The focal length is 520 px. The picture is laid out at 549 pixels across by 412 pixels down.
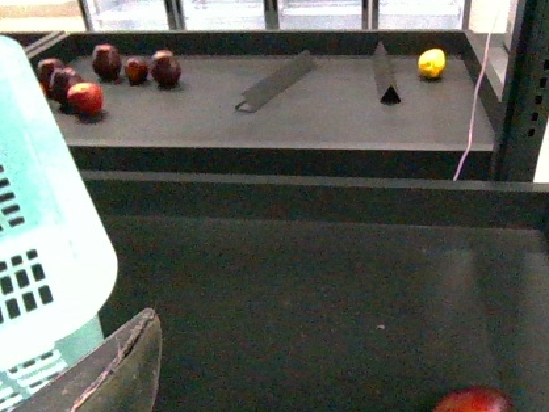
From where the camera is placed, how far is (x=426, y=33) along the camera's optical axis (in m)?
1.423

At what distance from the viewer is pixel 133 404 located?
0.089 metres

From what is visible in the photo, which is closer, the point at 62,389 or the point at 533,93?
the point at 62,389

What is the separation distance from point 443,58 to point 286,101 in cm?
42.4

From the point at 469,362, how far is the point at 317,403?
18.0cm

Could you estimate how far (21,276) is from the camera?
0.475 m

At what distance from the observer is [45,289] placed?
455mm

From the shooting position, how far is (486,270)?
70.2cm

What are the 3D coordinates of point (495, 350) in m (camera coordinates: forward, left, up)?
(0.579, -0.256, -0.169)

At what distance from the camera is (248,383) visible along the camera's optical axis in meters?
0.573

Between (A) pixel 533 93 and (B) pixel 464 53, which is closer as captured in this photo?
(A) pixel 533 93

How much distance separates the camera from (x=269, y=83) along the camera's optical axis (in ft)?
4.232

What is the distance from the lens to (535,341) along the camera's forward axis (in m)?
0.586

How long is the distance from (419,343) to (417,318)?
0.136 feet

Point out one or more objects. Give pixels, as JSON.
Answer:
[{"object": "dark tray", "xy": [307, 274]}]

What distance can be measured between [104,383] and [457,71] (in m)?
1.413

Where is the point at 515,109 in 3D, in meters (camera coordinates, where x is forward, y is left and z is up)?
(0.722, -0.347, 0.140)

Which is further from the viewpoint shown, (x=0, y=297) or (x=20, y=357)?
(x=0, y=297)
